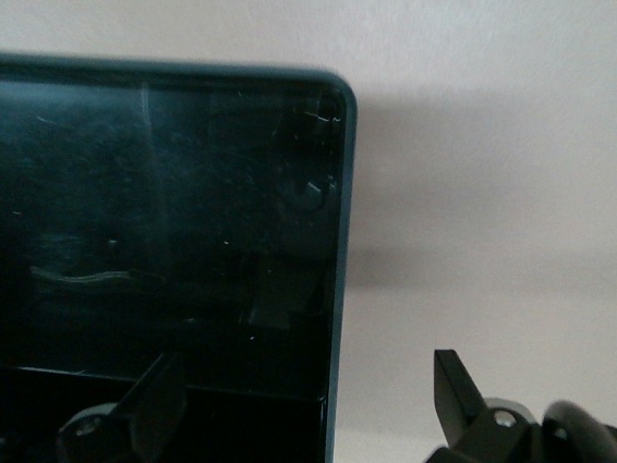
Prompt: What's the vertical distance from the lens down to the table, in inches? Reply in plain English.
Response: The camera is at 10.1 inches.

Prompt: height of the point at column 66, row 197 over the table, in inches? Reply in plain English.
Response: Its height is 0.7 inches.

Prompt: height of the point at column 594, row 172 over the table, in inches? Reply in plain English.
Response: Its height is 0.0 inches.

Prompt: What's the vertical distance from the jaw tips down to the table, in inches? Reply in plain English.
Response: The drop is 4.7 inches.

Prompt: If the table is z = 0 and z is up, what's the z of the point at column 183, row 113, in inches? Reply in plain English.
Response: Its height is 0.7 inches.

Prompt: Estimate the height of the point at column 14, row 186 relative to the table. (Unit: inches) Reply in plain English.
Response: Its height is 0.8 inches.

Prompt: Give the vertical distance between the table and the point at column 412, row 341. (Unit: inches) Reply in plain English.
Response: It's 0.0 inches up.

